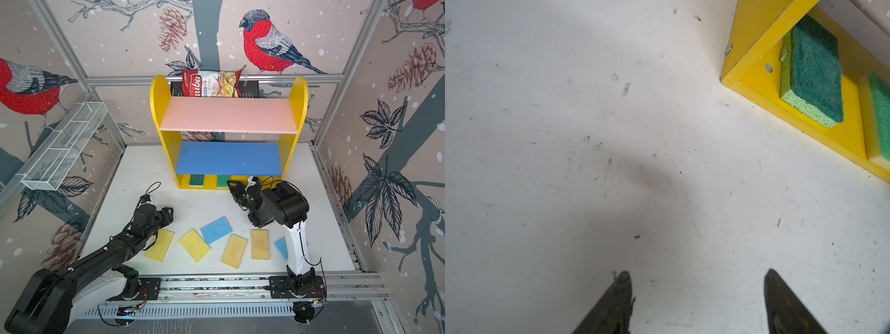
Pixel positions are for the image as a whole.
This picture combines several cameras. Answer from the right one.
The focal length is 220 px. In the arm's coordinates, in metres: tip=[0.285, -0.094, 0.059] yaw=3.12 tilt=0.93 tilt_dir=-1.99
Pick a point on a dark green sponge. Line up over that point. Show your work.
Dark green sponge: pixel (814, 70)
Where the gripper would land: (660, 268)
Gap right in the image ≈ 0.137 m
Gap up in the image ≈ 0.166 m
Image right, in the arm's axes = (cos(yaw), sin(yaw)) = (cos(3.12), sin(3.12)) = (-1.000, 0.022)
Image up, in the arm's axes = (-sin(yaw), cos(yaw)) = (-0.022, -1.000)
Move = gap right × image right + gap up × image up = 0.137 × (-1.000, 0.022) + 0.166 × (-0.022, -1.000) = (-0.141, -0.163) m
Goal = tip + move = (0.285, -0.094) + (-0.141, -0.163) = (0.144, -0.257) m
Distance to move = √((-0.141)² + (-0.163)²) = 0.216 m
Lined up to begin with (within 0.02 m)? 0.216 ≥ 0.02, so no
